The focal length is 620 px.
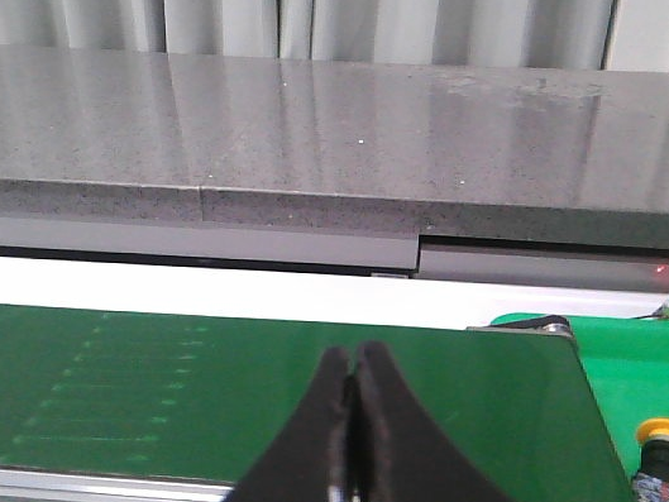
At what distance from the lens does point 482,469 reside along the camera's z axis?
350 mm

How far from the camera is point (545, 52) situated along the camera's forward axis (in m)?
1.123

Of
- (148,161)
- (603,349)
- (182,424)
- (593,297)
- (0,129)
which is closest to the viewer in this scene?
(182,424)

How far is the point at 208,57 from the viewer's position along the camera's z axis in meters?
1.139

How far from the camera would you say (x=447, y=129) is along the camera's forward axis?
794 millimetres

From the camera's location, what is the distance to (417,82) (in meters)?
1.012

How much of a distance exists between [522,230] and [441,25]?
2.003 feet

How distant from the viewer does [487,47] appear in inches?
44.08

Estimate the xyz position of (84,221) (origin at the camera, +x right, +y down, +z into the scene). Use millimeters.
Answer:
(-263, -31, 666)

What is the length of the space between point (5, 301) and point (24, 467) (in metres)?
0.303

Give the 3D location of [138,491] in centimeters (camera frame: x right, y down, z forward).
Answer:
(-10.8, 13.2, 35.5)

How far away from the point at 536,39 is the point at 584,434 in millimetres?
906

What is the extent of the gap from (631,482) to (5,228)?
0.630m

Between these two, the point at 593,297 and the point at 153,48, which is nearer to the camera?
the point at 593,297

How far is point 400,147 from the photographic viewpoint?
0.733 m

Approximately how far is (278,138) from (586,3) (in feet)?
2.176

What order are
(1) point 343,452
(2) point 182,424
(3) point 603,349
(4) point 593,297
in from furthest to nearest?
(4) point 593,297, (3) point 603,349, (2) point 182,424, (1) point 343,452

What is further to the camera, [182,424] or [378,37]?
[378,37]

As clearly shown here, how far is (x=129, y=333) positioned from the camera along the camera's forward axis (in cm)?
45.7

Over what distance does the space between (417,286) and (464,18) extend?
66.2 cm

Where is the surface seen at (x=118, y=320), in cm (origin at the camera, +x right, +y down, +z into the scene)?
(-15.9, 5.1, 46.9)

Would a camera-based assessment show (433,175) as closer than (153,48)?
Yes

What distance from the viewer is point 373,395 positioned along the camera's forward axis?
0.093 m
